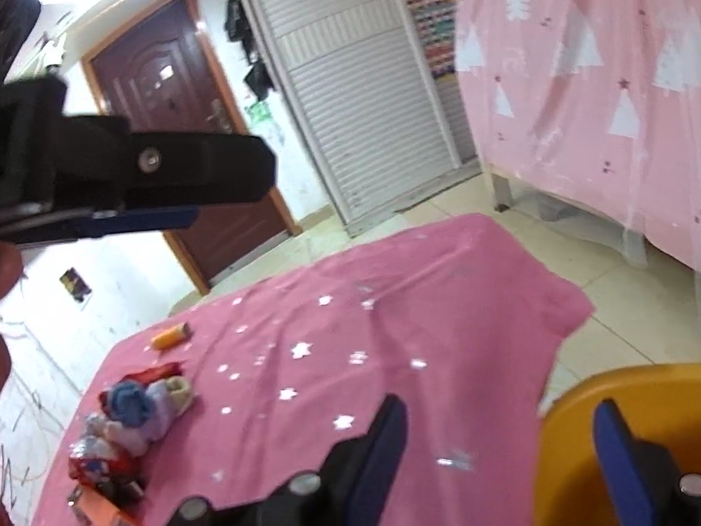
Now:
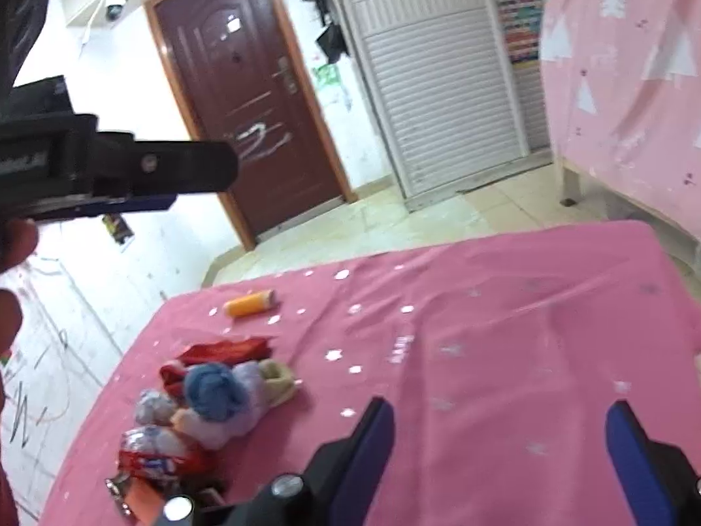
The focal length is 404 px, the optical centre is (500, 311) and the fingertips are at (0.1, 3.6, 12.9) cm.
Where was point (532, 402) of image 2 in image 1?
[347, 384]
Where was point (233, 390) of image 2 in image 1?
[143, 400]
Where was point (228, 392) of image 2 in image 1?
[139, 402]
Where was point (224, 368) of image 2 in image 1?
[138, 385]
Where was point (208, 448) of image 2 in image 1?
[136, 454]
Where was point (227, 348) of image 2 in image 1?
[150, 374]
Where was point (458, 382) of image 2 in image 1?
[300, 375]
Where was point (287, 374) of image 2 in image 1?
[186, 386]
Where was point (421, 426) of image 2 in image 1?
[269, 414]
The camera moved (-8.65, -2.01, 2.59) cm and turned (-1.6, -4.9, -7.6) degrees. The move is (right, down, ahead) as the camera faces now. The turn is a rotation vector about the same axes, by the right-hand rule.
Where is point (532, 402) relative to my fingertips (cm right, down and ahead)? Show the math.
Match in image 1: (347, 384)
Lens distortion: too large to triangulate
Depth ≈ 19.2 cm
Right of the camera = (x − centre x) × depth ÷ focal length = (532 − 500) × 19.2 ÷ 404 = 1.5 cm
Down from the camera = (y − centre y) × depth ÷ focal length = (402 − 311) × 19.2 ÷ 404 = 4.3 cm
From the fingertips = (right, down, depth) − fingertips = (1.5, 4.3, 19.2) − (0.1, 3.6, 12.9) = (1.4, 0.7, 6.3) cm
Between the fingers? no
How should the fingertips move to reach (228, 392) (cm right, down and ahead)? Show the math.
Match in image 1: (139, 402)
Lens distortion: noticeable, but triangulation still works here
With the camera's turn undone = (139, 402) rotated by (1.6, 4.9, 7.6) degrees = (191, 342)
Shift in y = 342 − 392 = -50 px
Pixels from centre = 342 − 311 = 31 px
Depth = (focal length × move down − pixels from centre × move ahead) ÷ shift = (404 × (-2.01) − 31 × 2.59) ÷ (-50) = (-812.04 − 80.29) ÷ (-50) = -892.33 ÷ (-50) = 17.8 cm
Right of the camera ≈ -14.7 cm
Down from the camera ≈ 4.4 cm
From the fingertips = (right, down, depth) − fingertips = (-14.7, 4.4, 17.8) − (0.1, 3.6, 12.9) = (-14.8, 0.8, 4.9) cm
Between the fingers? no
